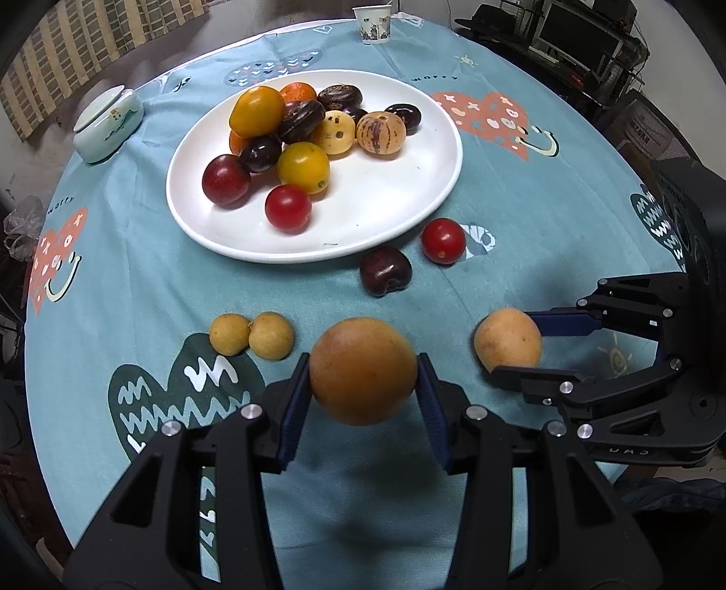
The estimated depth of the spot at pixel (383, 254) from the camera is 17cm.
The estimated depth of the spot at pixel (267, 319) from the camera is 15cm.
The estimated depth of the spot at pixel (228, 247) from the camera is 15cm.
The estimated depth of the spot at pixel (388, 503) from the camera is 12cm.
